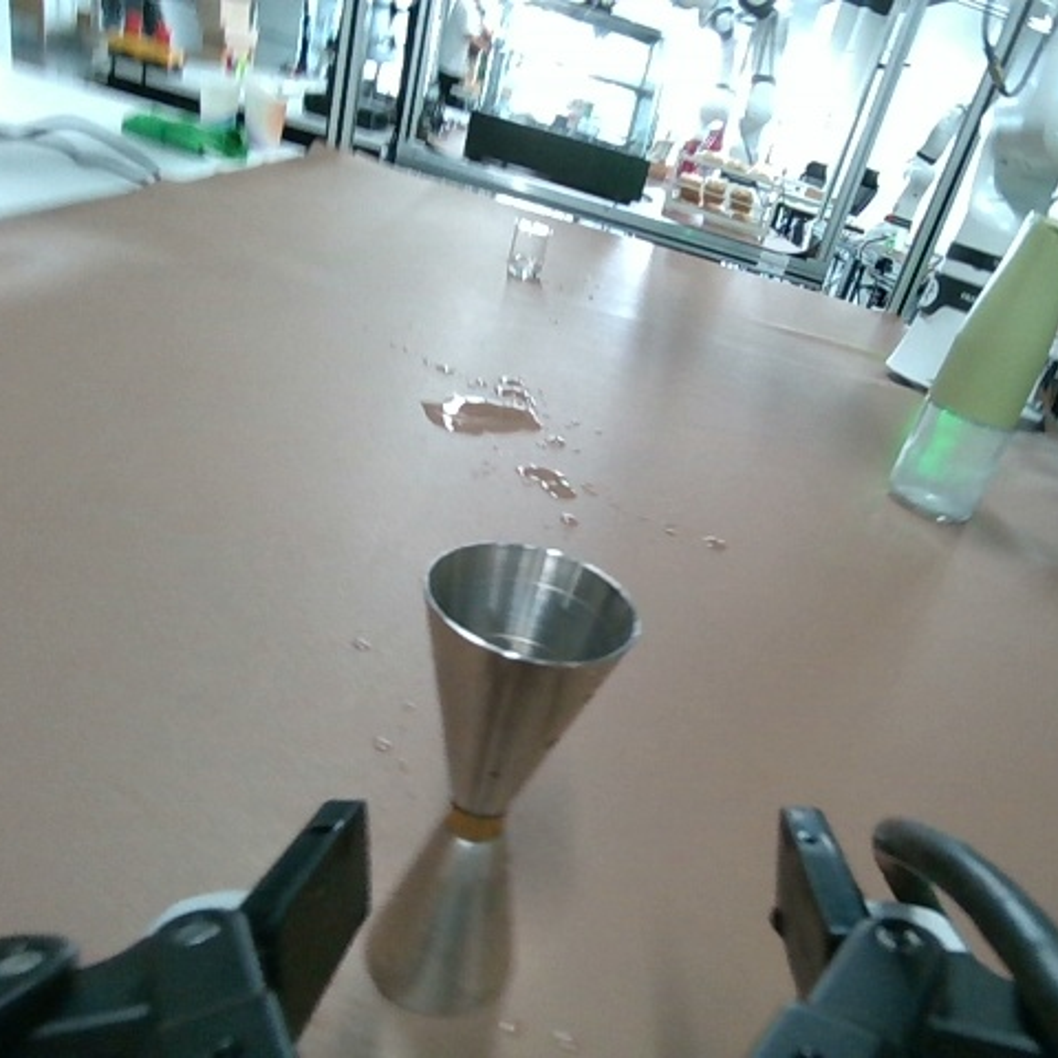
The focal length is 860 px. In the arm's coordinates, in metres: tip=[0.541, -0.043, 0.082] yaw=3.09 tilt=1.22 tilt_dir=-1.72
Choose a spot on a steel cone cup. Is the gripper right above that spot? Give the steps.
Steel cone cup: at (534, 627)
Going straight down, the gripper lands: below the picture
Gap right in the picture: about -0.016 m
Gap up in the picture: about 0.052 m
Picture right, in the arm's axes = (cos(yaw), sin(yaw)) = (cos(3.09), sin(3.09)) = (-0.999, 0.052)
Picture up, in the arm's axes = (-sin(yaw), cos(yaw)) = (-0.052, -0.999)
Move = gap right * picture right + gap up * picture up = -0.016 * (-0.999, 0.052) + 0.052 * (-0.052, -0.999) = (0.013, -0.053) m
Goal = tip + move = (0.541, -0.043) + (0.013, -0.053) = (0.554, -0.096) m
Distance to move = sqrt(0.013^2 + (-0.053)^2) = 0.055 m
Lined up (within 0.02 m)? 0.055 >= 0.02, so no
